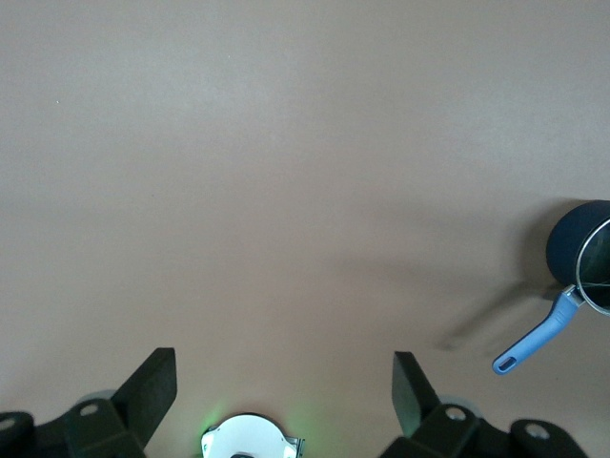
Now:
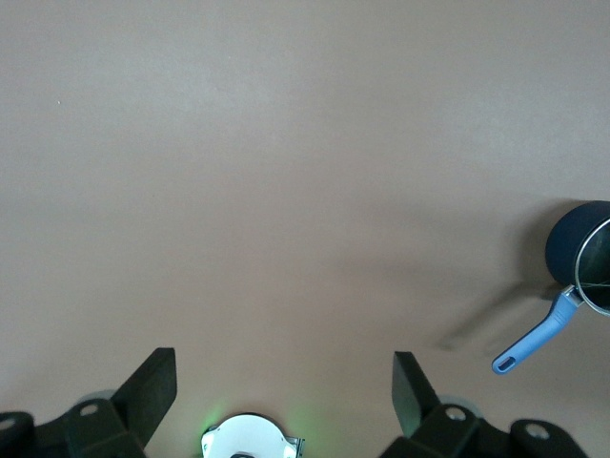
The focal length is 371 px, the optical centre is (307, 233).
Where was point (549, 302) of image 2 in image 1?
[550, 302]
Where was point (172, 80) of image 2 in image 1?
[171, 79]
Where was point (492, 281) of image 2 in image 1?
[492, 280]
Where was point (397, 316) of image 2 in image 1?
[398, 316]
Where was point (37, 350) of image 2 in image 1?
[37, 350]
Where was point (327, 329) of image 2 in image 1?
[327, 329]
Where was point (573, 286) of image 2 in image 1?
[574, 286]
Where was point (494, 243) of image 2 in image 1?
[494, 243]
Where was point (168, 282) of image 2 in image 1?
[167, 282]
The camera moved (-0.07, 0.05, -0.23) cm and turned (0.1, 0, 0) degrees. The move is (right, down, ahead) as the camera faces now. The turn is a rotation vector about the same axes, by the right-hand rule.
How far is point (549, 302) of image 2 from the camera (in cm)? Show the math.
In image 1: (550, 302)
Lens distortion: small
Without the rotation = (550, 302) rotated by (-0.1, 0, 0) degrees = (550, 303)
Shift in x = 550 − 549 = 1 px, too small to triangulate
Depth by eye ≈ 64.7 cm
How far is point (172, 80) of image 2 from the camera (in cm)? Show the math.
In image 1: (171, 79)
Lens distortion: small
Without the rotation = (171, 79) rotated by (-0.1, 0, 0) degrees = (171, 80)
Shift in x = 171 − 172 = -1 px, too small to triangulate
Depth by eye ≈ 57.8 cm
